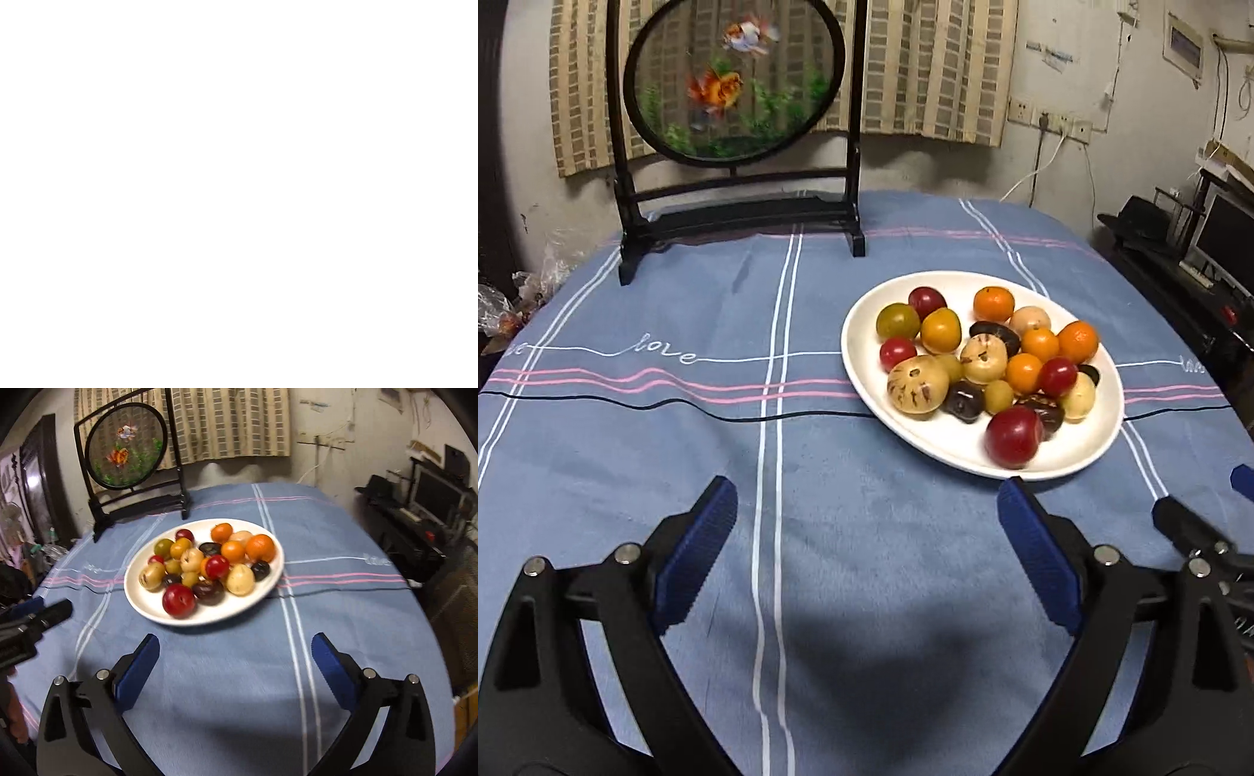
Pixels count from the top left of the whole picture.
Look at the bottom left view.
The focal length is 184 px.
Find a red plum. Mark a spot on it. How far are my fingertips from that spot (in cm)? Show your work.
Where the fingertips would meet: pixel (238, 633), depth ≈ 12.9 cm
Red plum: pixel (178, 600), depth ≈ 20.6 cm
Forward = object depth - fingertip depth = 20.6 - 12.9 = 7.7 cm
Right of the fingertips ≈ -6.9 cm
Down from the fingertips ≈ -1.6 cm
Total distance = sqrt(forward^2 + right^2 + down^2) = sqrt(7.7^2 + (-6.9)^2 + (-1.6)^2) = 10.5 cm
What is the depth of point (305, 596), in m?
0.234
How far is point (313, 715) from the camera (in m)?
0.128
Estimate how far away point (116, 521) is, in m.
0.561
